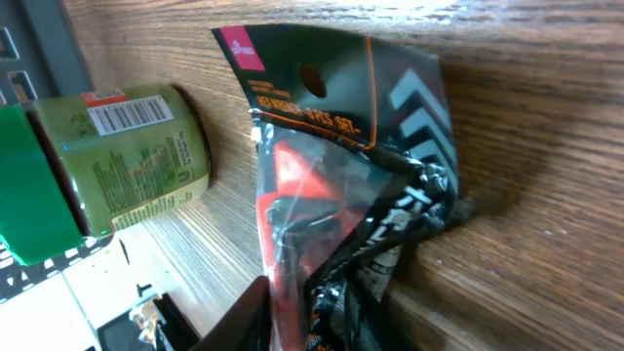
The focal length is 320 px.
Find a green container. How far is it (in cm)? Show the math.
Location: (122, 140)
Edge pixels: (68, 97), (119, 229)
Apparent size = √((119 − 68)² + (229 − 97)²) = 142 px
True size ≈ 6.0 cm
Depth = focal length × true size / apparent size = 320 × 6.0 / 142 = 13.5 cm
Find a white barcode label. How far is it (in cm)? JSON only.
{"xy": [118, 117], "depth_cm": 13.3}
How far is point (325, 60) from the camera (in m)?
0.07
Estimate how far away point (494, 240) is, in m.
0.07
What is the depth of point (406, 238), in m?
0.07
